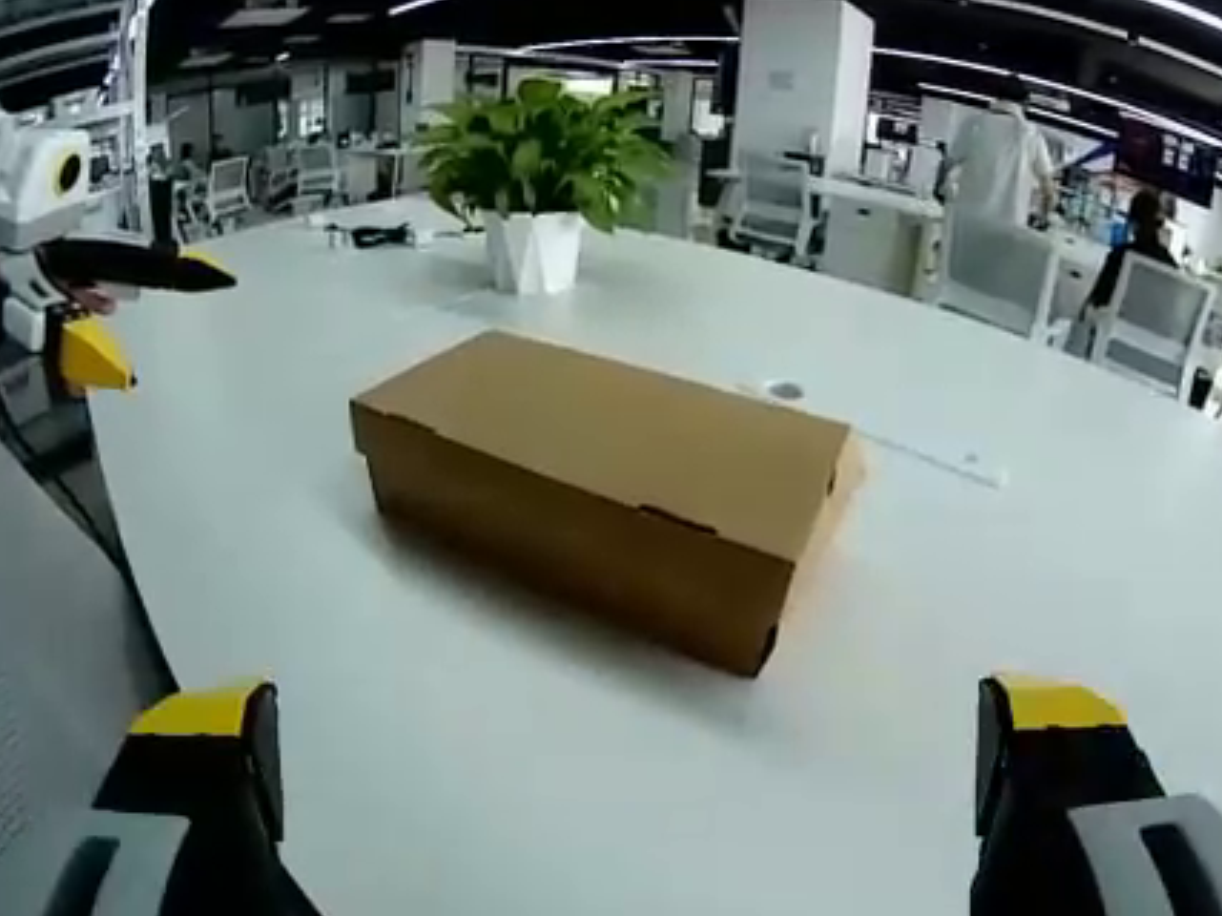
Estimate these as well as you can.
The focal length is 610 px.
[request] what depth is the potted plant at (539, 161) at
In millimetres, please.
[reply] 757 mm
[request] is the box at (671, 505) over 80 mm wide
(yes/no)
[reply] yes
